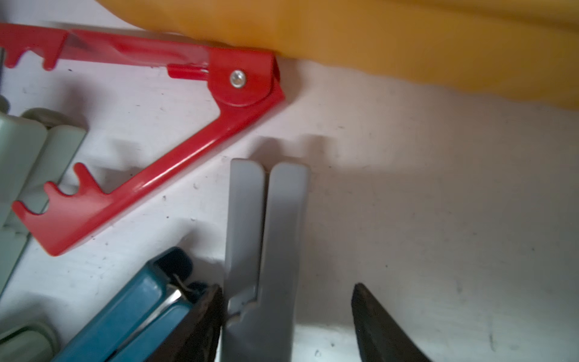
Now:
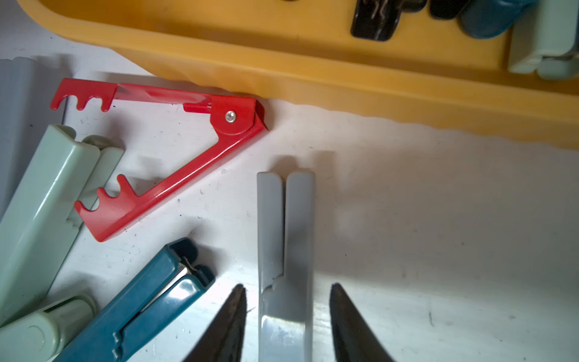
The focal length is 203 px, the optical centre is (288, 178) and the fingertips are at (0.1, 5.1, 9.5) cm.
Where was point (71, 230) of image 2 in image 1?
[14, 239]
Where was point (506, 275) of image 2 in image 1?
out of view
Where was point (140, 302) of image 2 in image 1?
[119, 337]
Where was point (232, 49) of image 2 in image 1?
out of view
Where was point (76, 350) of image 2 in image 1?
out of view
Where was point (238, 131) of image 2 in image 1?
[248, 101]
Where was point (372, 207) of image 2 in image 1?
[418, 205]
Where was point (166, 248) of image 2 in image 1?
[149, 265]
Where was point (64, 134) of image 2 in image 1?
out of view
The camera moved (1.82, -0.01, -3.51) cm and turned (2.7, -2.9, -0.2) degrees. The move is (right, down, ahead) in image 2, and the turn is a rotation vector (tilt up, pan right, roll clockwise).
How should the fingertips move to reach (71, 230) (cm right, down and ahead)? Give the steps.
In image 1: (14, 239)
Lens distortion: small
Without the rotation = (14, 239) rotated by (-2.7, 2.9, 0.2) degrees = (37, 244)
Disparity in x = 37 − 71 = -34 px
Pixels from centre = 37 − 288 = -251 px
Depth = (focal length × move right − pixels from centre × move ahead) / disparity = (203 × 1.82 − (-251) × (-3.51)) / (-34) = (369.46 − 881.01) / (-34) = -511.55 / (-34) = 15.0 cm
Right of the camera ≈ -16.0 cm
Down from the camera ≈ 3.6 cm
From the fingertips = (right, down, depth) − fingertips = (-16.0, 3.6, 15.0) − (0.1, 5.1, 9.5) = (-16.1, -1.5, 5.5) cm
Between the fingers? no
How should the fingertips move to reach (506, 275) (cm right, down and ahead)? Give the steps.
In image 1: out of view, so can't triangulate
Depth by eye ≈ 12.8 cm
Right of the camera ≈ 13.8 cm
Down from the camera ≈ 5.7 cm
From the fingertips = (right, down, depth) − fingertips = (13.8, 5.7, 12.8) − (0.1, 5.1, 9.5) = (13.7, 0.6, 3.3) cm
Between the fingers? no
